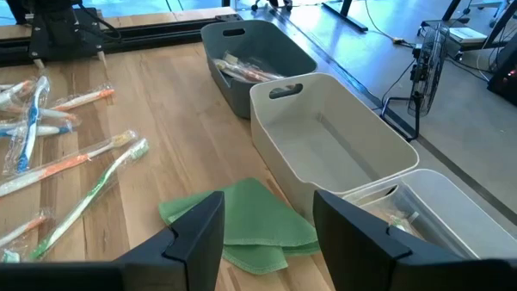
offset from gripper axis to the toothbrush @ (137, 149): 0.16m left, then 0.07m down
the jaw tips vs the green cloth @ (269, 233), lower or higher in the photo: Higher
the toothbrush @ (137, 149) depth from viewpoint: 0.38m
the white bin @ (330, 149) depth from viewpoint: 0.41m
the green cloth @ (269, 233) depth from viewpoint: 0.29m
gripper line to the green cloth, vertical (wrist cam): 0.13m down
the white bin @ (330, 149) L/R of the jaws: Right
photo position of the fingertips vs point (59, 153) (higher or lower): Lower
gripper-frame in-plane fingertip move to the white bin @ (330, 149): 0.11m right, then 0.09m down
